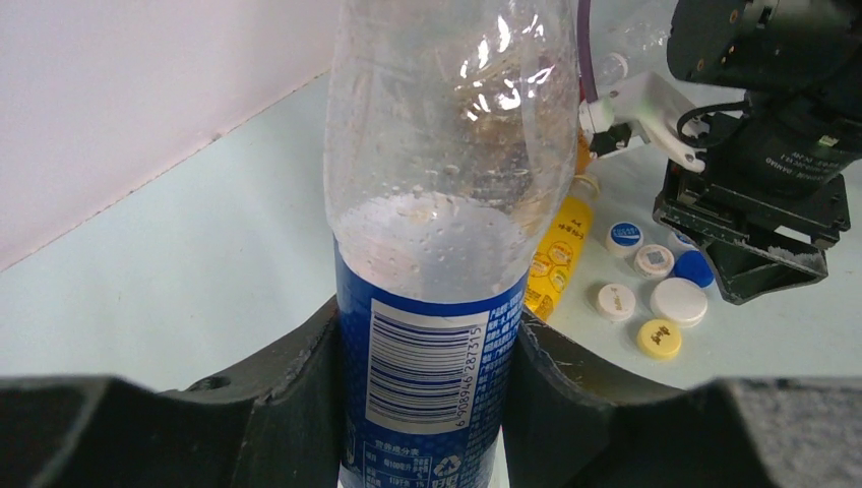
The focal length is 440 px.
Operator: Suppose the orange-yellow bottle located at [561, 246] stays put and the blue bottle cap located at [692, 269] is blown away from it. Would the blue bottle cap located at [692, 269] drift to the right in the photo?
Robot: yes
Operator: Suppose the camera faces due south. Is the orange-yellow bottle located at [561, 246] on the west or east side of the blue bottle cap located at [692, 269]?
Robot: east
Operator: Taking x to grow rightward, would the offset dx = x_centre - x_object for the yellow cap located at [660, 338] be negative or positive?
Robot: negative
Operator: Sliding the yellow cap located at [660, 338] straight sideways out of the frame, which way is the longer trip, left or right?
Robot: left
